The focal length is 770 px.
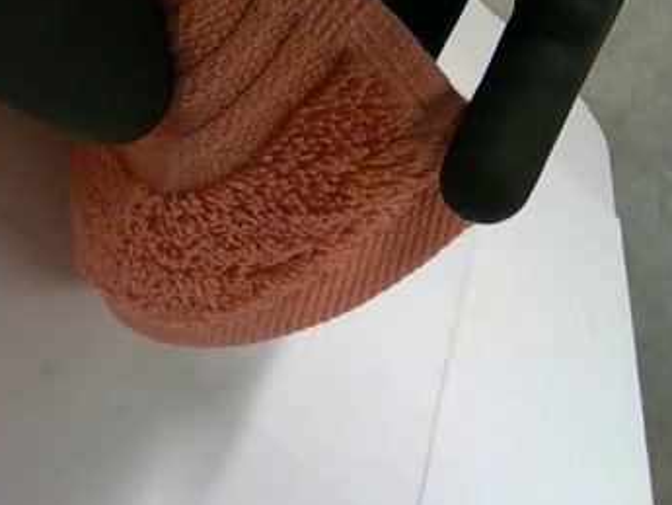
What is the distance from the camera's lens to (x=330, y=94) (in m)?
0.128

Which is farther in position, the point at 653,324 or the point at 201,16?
the point at 653,324

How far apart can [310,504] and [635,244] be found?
2.083 ft

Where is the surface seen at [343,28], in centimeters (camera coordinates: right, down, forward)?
(0.1, -3.7, 12.5)

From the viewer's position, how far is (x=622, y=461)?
1.201 feet

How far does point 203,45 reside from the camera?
0.399 feet

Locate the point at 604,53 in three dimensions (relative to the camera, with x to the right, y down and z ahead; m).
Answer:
(0.232, -0.173, 0.682)

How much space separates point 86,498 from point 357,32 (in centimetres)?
12.3

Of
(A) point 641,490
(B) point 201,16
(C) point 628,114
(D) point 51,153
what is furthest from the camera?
(C) point 628,114

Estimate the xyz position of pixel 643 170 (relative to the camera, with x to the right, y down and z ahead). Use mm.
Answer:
(281, -77, 734)

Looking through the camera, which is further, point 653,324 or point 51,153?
point 653,324

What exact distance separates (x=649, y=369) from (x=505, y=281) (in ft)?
1.796

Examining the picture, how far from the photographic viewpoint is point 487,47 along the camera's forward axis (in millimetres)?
605

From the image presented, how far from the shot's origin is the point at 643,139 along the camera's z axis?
717 mm

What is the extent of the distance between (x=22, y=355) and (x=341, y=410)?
0.109m

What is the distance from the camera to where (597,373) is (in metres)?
0.398

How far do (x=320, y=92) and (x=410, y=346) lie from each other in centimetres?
18.7

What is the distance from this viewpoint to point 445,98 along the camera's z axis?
13.1 centimetres

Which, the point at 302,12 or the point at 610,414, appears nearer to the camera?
the point at 302,12

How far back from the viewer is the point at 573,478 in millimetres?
331

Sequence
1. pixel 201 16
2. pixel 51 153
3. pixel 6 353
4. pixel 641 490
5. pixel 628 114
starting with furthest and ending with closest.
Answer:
pixel 628 114, pixel 641 490, pixel 51 153, pixel 6 353, pixel 201 16

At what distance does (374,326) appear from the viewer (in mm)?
293

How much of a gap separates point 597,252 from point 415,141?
394 mm
